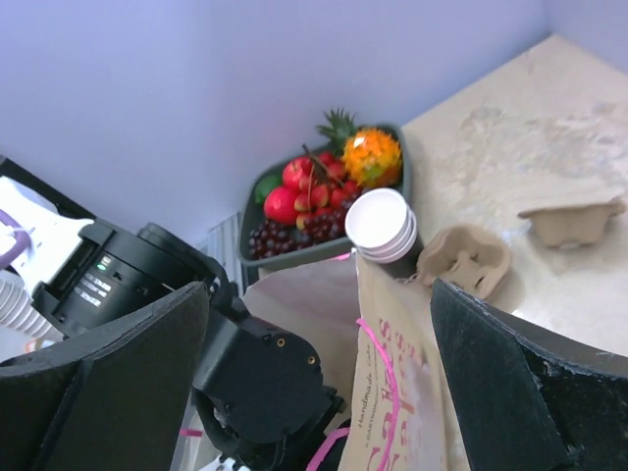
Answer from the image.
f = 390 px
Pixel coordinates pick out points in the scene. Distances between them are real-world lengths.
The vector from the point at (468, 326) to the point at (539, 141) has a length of 60.4 cm.
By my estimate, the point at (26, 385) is 5.8 cm from the camera.
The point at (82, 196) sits 80.5 cm from the camera.
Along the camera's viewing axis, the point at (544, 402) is 7.3 cm out.
